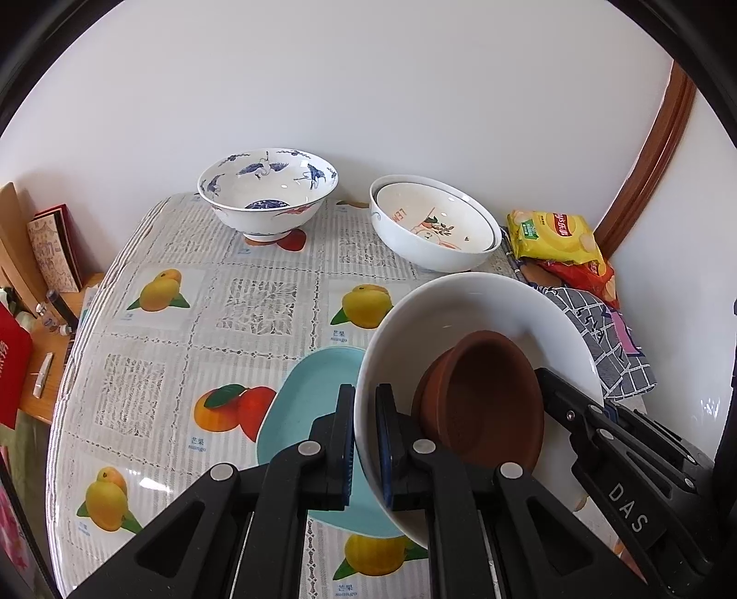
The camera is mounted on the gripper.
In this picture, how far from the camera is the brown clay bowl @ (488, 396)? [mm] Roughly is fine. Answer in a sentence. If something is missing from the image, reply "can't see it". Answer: I'd say 124 mm.
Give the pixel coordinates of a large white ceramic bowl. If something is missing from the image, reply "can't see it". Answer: (465, 304)
